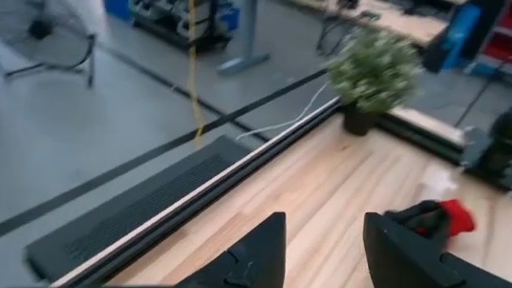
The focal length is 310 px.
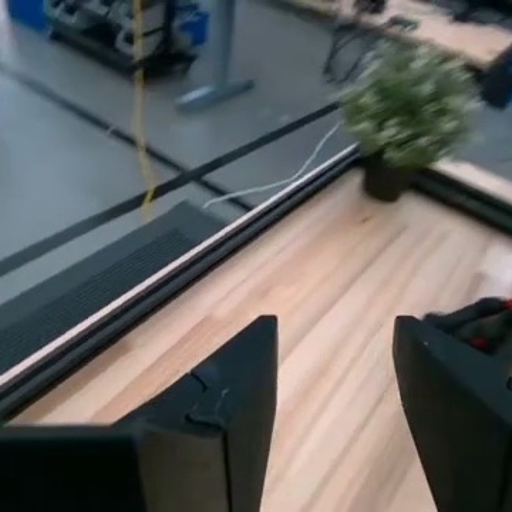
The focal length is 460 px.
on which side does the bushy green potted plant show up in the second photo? right
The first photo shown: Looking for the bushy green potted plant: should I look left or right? right
